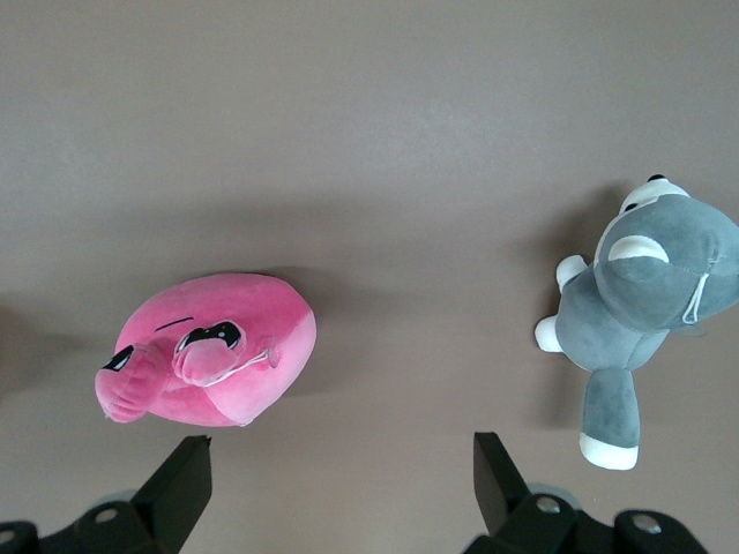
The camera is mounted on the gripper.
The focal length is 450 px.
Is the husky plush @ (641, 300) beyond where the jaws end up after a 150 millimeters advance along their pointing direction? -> Yes.
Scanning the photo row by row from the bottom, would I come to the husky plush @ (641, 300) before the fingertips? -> No.
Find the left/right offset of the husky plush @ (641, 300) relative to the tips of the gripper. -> It comes to 23.1 centimeters right.
